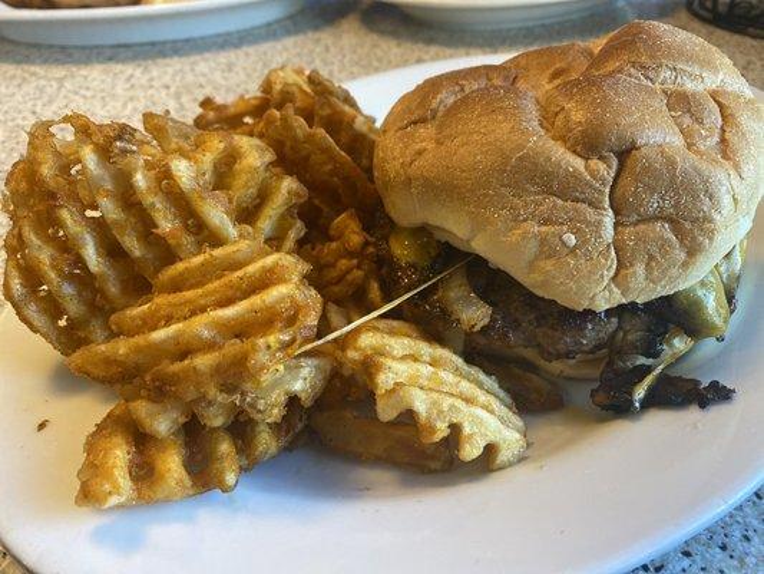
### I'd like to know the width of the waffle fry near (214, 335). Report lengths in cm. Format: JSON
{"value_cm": 4.1}

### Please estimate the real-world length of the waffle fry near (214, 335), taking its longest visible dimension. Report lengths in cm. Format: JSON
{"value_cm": 6.2}

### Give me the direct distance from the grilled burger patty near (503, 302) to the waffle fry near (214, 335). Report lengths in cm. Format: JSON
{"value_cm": 8.9}

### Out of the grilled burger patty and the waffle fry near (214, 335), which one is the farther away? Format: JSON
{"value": "grilled burger patty"}

